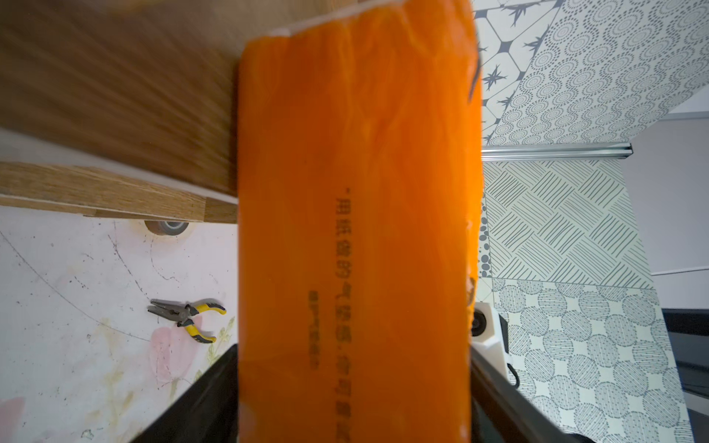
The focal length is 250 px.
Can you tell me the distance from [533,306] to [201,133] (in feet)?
2.50

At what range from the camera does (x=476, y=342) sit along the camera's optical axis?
20.8 cm

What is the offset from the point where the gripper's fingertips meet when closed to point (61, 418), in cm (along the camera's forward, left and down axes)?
(19.0, 33.2, 16.8)

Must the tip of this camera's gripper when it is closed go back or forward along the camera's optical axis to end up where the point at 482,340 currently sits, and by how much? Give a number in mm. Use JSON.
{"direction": "forward", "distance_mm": 111}

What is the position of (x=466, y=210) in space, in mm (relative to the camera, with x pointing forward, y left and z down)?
(62, -29, -1)

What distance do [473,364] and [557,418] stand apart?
2.338ft

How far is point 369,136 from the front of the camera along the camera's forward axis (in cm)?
6.4

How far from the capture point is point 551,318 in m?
0.59

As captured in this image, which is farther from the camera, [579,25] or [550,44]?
[550,44]

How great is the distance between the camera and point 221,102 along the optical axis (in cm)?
7.2

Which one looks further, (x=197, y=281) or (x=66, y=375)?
(x=197, y=281)

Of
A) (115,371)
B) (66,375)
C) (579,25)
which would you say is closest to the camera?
(66,375)

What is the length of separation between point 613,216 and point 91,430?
1071mm

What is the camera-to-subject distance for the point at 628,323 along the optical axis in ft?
1.82

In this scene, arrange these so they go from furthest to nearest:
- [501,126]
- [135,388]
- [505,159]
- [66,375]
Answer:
[505,159]
[501,126]
[135,388]
[66,375]

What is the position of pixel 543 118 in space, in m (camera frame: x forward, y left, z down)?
(0.602, -0.469, -0.221)

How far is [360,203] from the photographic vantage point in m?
0.07

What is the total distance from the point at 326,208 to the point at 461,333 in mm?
47

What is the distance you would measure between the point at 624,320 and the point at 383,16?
82.9 cm

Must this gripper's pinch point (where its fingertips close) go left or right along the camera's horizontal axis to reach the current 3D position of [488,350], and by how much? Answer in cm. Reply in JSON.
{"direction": "right", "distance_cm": 11.3}

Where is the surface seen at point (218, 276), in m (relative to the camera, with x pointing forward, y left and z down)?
(0.518, 0.275, 0.119)

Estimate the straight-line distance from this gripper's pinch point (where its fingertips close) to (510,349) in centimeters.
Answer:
67.1

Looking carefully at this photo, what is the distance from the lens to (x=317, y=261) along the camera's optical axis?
6.8cm

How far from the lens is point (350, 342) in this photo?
67 millimetres

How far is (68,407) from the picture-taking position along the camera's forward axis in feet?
0.96

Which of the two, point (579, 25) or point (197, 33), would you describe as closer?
point (197, 33)

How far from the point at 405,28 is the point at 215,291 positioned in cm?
56.9
